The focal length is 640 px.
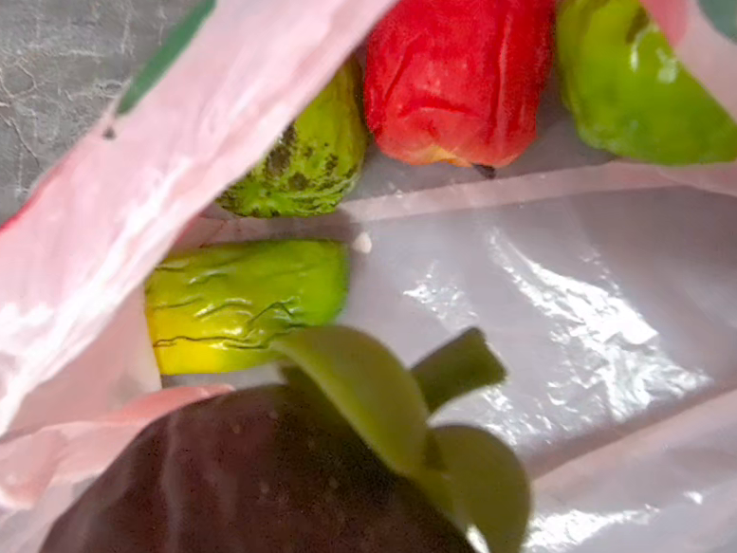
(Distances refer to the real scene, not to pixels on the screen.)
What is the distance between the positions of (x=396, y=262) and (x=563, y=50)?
3.90 inches

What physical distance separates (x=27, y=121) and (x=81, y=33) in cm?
5.4

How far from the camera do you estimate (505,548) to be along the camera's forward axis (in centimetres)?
8.5

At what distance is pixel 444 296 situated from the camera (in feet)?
0.89

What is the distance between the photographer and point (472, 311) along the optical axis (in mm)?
270

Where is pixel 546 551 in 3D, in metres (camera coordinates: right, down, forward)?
(0.062, 0.094, 0.260)

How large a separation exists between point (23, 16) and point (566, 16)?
0.28m

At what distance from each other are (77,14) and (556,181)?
250 millimetres

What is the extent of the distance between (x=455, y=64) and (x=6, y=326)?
165 millimetres

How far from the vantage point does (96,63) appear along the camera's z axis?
31.0 centimetres

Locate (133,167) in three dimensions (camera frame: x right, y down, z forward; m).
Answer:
(-0.034, -0.015, 0.087)

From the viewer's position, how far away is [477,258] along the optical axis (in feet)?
0.89

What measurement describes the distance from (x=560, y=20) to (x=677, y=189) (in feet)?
0.26

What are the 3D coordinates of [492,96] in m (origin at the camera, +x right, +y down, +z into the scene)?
(0.038, -0.056, 0.218)

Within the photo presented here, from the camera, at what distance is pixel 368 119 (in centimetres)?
23.8

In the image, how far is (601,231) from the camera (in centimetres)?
26.3

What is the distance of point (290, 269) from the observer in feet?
0.83

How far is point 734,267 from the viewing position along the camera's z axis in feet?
0.84
